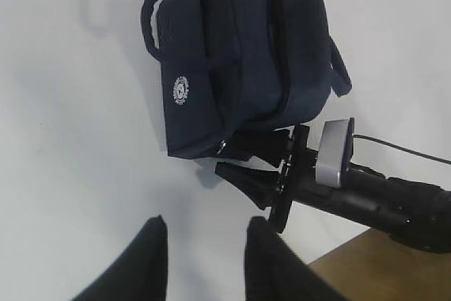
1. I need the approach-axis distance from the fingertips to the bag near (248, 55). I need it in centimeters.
Estimated 21.0 cm.
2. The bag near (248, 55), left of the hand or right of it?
The bag near (248, 55)? right.
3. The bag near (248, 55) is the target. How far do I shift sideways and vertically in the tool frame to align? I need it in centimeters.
You'd move 3.5 cm to the right and 2.6 cm up.
